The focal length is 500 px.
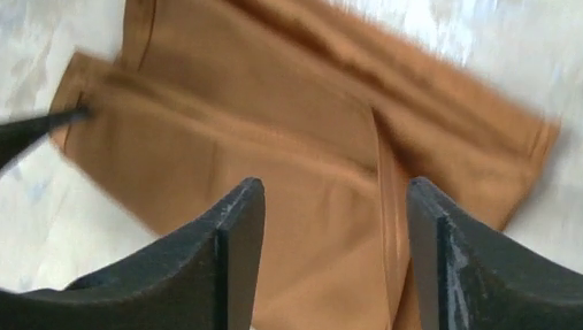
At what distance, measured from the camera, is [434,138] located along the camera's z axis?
0.21 metres

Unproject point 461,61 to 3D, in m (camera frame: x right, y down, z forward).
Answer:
(0.074, -0.045, 0.210)

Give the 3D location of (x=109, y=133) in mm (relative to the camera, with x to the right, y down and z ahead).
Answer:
(-110, -19, 316)

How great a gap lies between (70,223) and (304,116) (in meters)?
0.20

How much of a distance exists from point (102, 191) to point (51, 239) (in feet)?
0.21

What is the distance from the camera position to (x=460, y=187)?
0.21 metres

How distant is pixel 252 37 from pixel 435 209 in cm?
18.2

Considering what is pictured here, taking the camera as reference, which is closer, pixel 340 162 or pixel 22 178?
pixel 340 162

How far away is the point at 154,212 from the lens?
0.30 metres

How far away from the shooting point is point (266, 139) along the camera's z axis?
10.50 inches

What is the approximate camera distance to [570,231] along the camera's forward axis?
187 millimetres

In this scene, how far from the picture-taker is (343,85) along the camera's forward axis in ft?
0.79

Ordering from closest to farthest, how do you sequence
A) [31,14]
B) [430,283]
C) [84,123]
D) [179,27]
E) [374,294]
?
[430,283]
[374,294]
[179,27]
[84,123]
[31,14]

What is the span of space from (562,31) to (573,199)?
67mm

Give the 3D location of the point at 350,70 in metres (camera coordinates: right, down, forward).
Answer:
(0.029, -0.046, 0.240)

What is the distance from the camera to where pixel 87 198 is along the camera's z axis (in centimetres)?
34.7

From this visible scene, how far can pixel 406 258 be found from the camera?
224mm

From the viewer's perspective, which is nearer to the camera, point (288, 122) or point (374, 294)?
point (374, 294)

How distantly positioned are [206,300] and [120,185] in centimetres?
24.3

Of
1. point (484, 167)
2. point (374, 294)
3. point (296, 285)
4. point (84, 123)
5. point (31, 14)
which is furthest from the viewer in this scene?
point (31, 14)

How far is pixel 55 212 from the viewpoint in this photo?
1.204 feet

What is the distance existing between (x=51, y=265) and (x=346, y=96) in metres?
0.25

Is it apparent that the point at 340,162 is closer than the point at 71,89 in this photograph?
Yes
